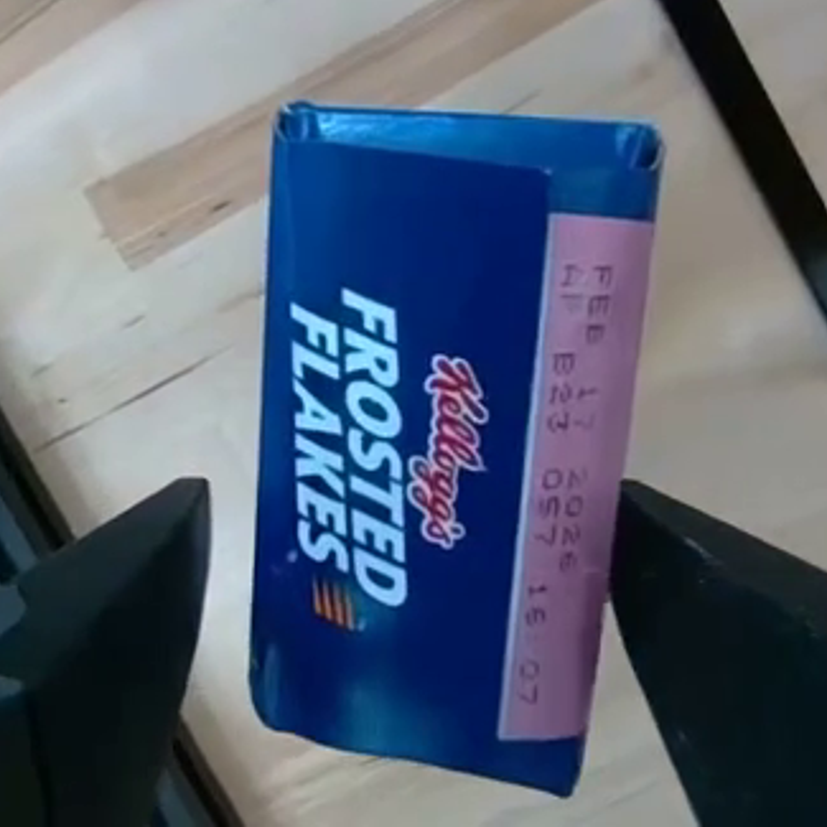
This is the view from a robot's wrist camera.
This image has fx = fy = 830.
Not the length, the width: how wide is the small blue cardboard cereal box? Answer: 38 millimetres.
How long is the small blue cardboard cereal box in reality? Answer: 68 millimetres.
